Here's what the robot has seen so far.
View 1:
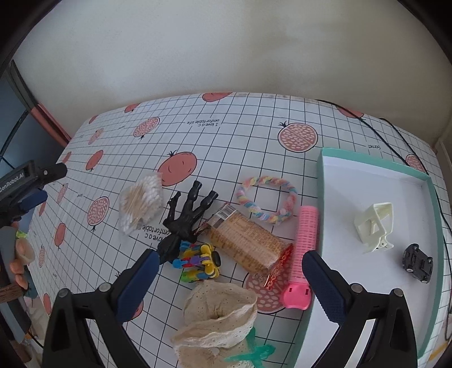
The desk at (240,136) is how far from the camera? 27.0 centimeters
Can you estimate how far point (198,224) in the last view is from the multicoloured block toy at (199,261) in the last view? 6.5 centimeters
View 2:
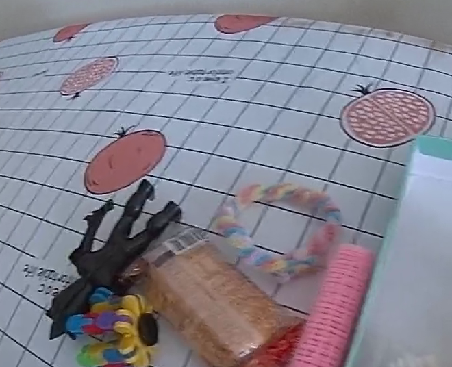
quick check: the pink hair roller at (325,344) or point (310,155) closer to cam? the pink hair roller at (325,344)
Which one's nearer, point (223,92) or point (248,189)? point (248,189)
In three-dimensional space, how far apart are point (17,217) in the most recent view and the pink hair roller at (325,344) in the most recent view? 28.5 centimeters
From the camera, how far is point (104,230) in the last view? 29.0 centimeters
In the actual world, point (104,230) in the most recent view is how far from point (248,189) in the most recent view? 10.7 centimeters
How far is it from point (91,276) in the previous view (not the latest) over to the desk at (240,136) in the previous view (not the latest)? 35.4 centimeters
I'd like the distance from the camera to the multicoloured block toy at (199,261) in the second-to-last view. 15.7 centimeters
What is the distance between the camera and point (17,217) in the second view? 33.6 centimeters
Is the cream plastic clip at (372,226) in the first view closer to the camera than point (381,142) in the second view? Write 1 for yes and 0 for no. 1
